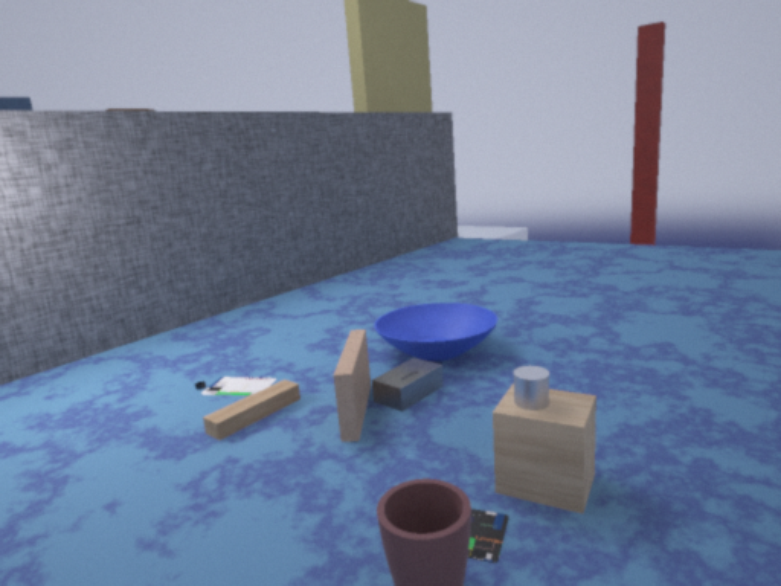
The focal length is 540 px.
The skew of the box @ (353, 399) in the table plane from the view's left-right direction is 87°.
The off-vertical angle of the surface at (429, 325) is 51°.
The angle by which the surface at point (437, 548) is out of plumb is 3°.
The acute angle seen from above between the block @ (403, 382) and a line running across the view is 49°.
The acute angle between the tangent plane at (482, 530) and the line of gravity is 90°.
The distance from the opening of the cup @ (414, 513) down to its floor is 64 millimetres.
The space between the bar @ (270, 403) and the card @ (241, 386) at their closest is 28 millimetres.
